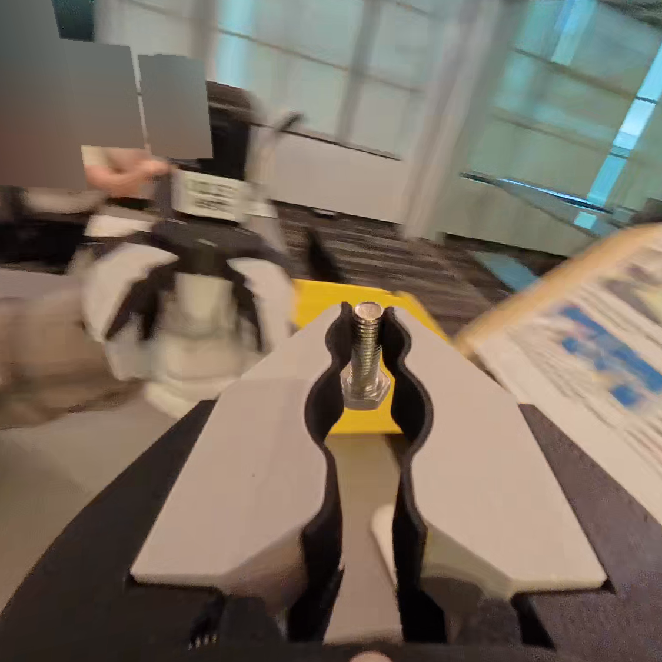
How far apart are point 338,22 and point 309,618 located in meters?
5.48

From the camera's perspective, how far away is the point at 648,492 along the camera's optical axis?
0.26 m

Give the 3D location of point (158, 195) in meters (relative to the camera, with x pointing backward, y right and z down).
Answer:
(-1.605, -0.544, -0.424)

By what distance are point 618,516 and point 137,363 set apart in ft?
0.79

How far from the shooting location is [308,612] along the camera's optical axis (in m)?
0.35

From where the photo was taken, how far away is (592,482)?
0.07m

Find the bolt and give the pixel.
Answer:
[366, 359]

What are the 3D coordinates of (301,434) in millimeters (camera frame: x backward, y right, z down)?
(-87, -5, 20)

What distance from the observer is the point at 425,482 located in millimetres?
75

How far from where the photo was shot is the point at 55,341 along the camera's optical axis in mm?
355

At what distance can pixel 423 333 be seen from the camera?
116mm

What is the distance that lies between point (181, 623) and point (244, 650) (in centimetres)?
1.1

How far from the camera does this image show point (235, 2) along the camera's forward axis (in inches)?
181.04

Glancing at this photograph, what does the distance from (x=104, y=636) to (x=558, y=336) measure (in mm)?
384

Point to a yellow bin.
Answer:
(356, 292)

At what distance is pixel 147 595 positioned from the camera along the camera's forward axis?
0.202 feet
